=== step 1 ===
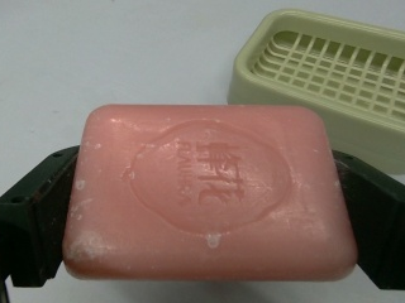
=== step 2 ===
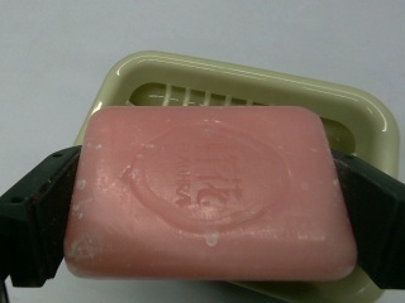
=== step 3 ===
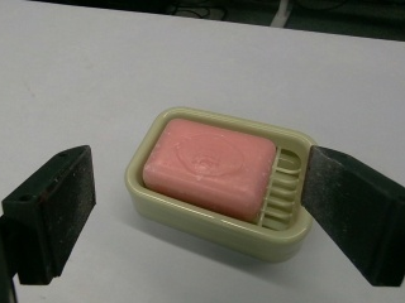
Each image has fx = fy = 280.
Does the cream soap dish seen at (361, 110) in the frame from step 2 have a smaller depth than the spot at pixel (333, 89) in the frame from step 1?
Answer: Yes
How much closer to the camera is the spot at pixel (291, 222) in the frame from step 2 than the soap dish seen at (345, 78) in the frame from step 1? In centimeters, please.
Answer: 11.9 cm
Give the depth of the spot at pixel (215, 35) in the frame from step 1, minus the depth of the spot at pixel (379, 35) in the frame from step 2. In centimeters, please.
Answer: 7.9 cm
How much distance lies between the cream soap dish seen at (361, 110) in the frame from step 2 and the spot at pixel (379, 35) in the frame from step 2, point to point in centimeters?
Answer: ~8.1 cm
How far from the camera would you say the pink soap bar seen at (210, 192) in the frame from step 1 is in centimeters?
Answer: ~7.1 cm
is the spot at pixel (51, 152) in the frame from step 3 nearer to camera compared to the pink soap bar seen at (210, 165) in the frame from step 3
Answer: No
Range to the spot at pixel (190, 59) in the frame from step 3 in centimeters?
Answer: ~30.7 cm
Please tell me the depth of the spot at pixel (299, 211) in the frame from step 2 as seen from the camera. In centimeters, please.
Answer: ~7.1 cm
